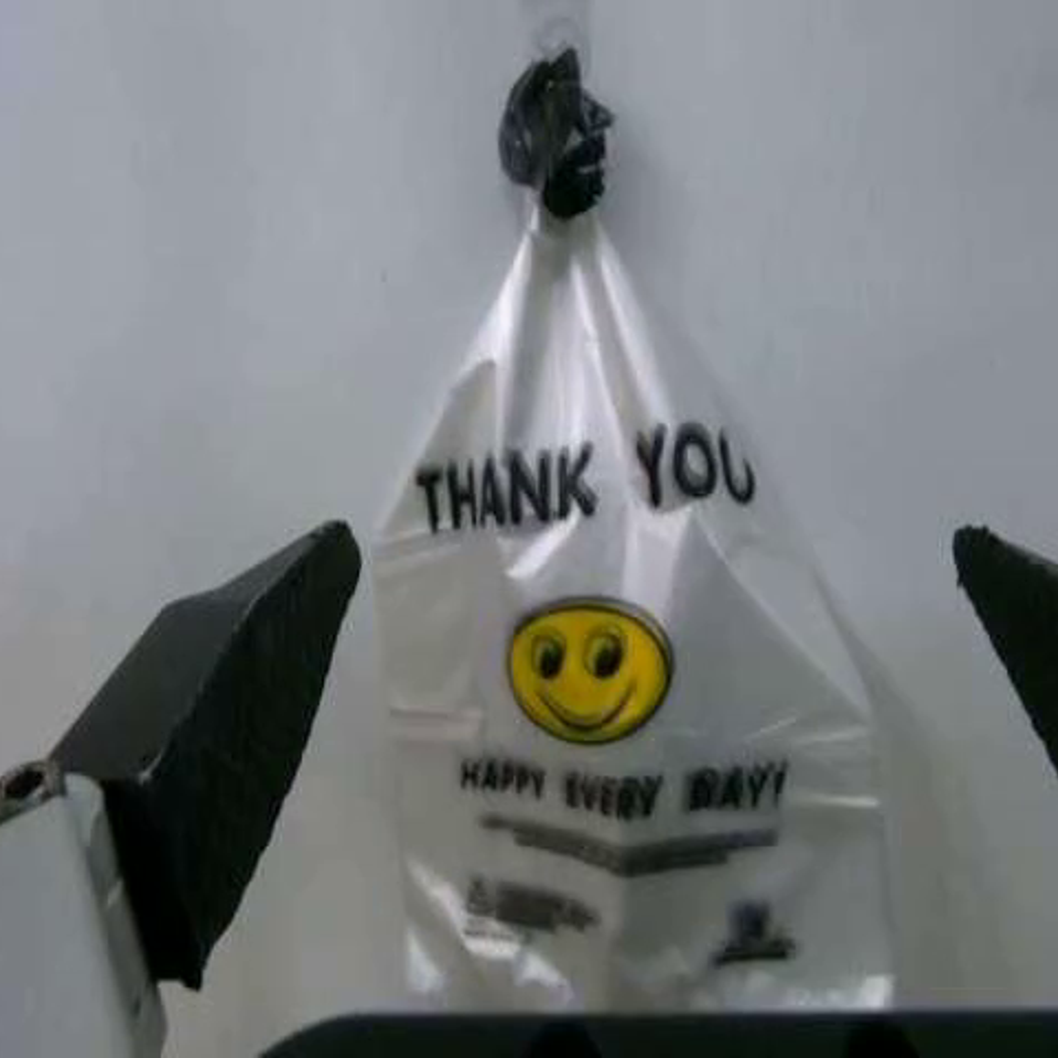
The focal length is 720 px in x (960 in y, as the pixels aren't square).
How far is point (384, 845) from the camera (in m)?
0.523
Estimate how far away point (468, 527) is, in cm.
46.1
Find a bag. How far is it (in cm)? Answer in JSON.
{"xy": [640, 805], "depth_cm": 40.5}
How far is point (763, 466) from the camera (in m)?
0.427
